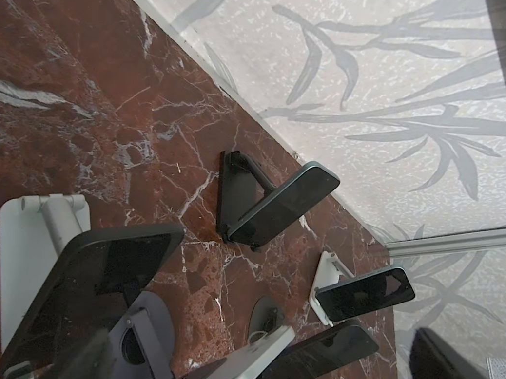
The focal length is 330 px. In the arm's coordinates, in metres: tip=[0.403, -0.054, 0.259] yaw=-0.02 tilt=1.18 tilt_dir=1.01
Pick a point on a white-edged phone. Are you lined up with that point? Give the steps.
White-edged phone: pixel (225, 375)
Going straight down, the gripper lands at: (17, 343)
Offset right in the picture ≈ 0.104 m
Offset up in the picture ≈ -0.020 m
Picture right, in the arm's axes = (cos(yaw), sin(yaw)) = (cos(-0.02), sin(-0.02)) = (1.000, -0.020)
Picture up, in the arm's axes = (-sin(yaw), cos(yaw)) = (0.020, 1.000)
Move = offset right * picture right + offset up * picture up = 0.104 * (1.000, -0.020) + (-0.020) * (0.020, 1.000) = (0.104, -0.022) m
Goal = tip + move = (0.403, -0.054) + (0.104, -0.022) = (0.507, -0.076) m
Distance to move = sqrt(0.104^2 + (-0.022)^2) = 0.106 m
Lined up (within 0.02 m)? 0.106 >= 0.02, so no
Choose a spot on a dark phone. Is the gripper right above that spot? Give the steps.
Dark phone: pixel (339, 345)
Going straight down, the gripper lands at: (17, 343)
Offset right in the picture ≈ 0.310 m
Offset up in the picture ≈ -0.010 m
Picture right, in the arm's axes = (cos(yaw), sin(yaw)) = (cos(-0.02), sin(-0.02)) = (1.000, -0.020)
Picture up, in the arm's axes = (-sin(yaw), cos(yaw)) = (0.020, 1.000)
Move = offset right * picture right + offset up * picture up = 0.310 * (1.000, -0.020) + (-0.010) * (0.020, 1.000) = (0.310, -0.016) m
Goal = tip + move = (0.403, -0.054) + (0.310, -0.016) = (0.713, -0.070) m
Distance to move = sqrt(0.310^2 + (-0.016)^2) = 0.310 m
Lined up (within 0.02 m)? 0.310 >= 0.02, so no
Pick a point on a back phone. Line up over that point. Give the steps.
Back phone: pixel (278, 211)
Going straight down, the gripper lands at: (17, 343)
Offset right in the picture ≈ 0.236 m
Offset up in the picture ≈ 0.130 m
Picture right, in the arm's axes = (cos(yaw), sin(yaw)) = (cos(-0.02), sin(-0.02)) = (1.000, -0.020)
Picture up, in the arm's axes = (-sin(yaw), cos(yaw)) = (0.020, 1.000)
Move = offset right * picture right + offset up * picture up = 0.236 * (1.000, -0.020) + 0.130 * (0.020, 1.000) = (0.239, 0.125) m
Goal = tip + move = (0.403, -0.054) + (0.239, 0.125) = (0.642, 0.071) m
Distance to move = sqrt(0.239^2 + 0.125^2) = 0.270 m
Already lined up (within 0.02 m)? 0.270 >= 0.02, so no
